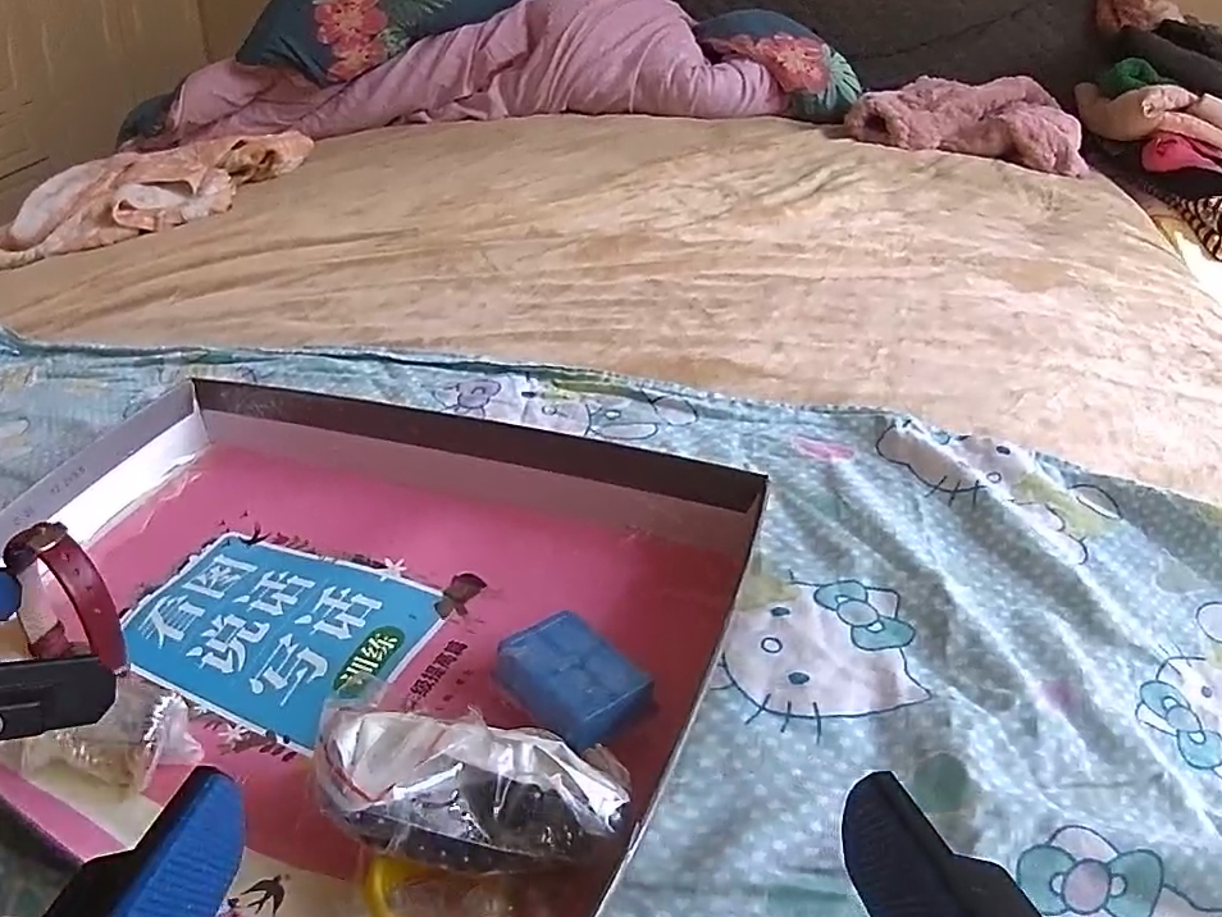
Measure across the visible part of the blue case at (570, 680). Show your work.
True size: about 4.4 cm
Opposite edges: (515, 633), (624, 726)
Size in pixels = sqrt((624 - 515)^2 + (726 - 633)^2) = 143 px
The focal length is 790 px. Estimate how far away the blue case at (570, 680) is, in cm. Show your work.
Depth = focal length * true size / size in pixels = 790 * 4.4 / 143 = 24.3 cm
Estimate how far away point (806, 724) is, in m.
0.237
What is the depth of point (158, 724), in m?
0.218
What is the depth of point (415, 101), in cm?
130.0
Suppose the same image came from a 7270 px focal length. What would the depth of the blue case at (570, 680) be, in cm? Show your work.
Depth = focal length * true size / size in pixels = 7270 * 4.4 / 143 = 223.7 cm
